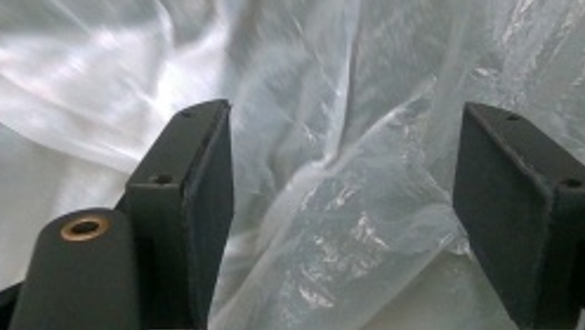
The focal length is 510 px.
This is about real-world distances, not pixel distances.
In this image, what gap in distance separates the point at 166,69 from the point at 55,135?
0.072 metres

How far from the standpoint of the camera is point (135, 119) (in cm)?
29.6

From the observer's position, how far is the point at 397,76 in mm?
301

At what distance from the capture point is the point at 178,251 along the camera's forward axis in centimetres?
8.1

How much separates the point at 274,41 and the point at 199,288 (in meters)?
0.245

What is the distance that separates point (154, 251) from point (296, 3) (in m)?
0.264

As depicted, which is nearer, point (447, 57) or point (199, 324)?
point (199, 324)

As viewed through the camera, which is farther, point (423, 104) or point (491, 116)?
point (423, 104)

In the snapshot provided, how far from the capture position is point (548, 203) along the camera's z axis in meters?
0.076

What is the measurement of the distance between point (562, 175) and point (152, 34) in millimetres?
281

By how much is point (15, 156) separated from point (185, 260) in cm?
25.2

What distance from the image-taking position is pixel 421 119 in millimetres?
291

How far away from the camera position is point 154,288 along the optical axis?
0.083 metres

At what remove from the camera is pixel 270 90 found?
11.77 inches

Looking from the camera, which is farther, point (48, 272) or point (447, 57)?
point (447, 57)

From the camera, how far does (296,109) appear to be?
0.296 m

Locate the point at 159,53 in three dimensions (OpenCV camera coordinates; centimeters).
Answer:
(-8.0, -6.8, 31.1)

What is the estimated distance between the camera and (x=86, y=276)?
0.066 metres

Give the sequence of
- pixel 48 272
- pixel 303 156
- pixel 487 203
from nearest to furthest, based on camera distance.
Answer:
1. pixel 48 272
2. pixel 487 203
3. pixel 303 156

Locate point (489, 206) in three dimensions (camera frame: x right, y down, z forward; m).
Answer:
(0.038, 0.008, 0.098)

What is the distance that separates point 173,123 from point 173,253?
0.032m

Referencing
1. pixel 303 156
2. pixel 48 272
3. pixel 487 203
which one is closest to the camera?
pixel 48 272

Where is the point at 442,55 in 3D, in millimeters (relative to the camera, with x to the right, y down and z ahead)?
(89, -65, 298)
